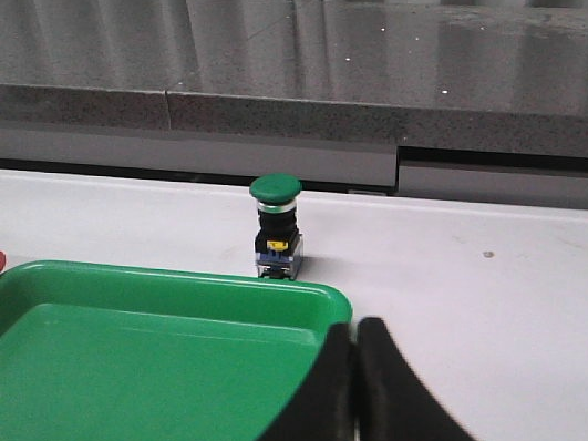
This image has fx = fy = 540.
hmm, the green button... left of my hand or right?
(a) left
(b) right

(a)

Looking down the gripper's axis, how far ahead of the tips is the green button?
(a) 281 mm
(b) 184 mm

(a)

